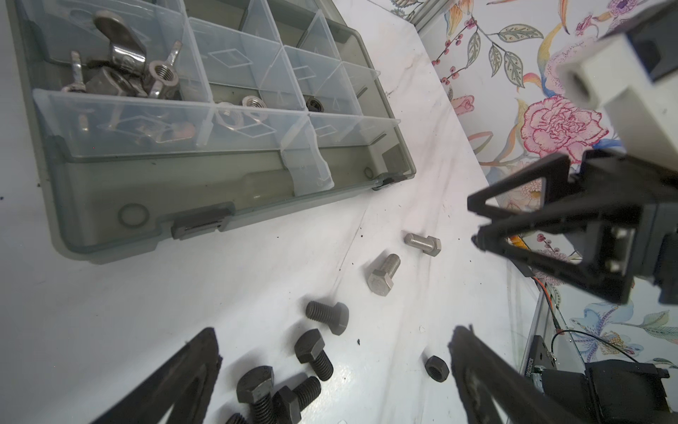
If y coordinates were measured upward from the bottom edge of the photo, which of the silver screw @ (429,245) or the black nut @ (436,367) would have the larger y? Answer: The silver screw.
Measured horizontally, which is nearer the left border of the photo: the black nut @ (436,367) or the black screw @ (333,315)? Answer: The black screw.
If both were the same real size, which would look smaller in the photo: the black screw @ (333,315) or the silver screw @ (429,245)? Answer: The silver screw.
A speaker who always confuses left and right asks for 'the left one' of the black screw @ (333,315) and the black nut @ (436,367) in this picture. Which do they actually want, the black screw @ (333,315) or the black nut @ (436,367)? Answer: The black nut.
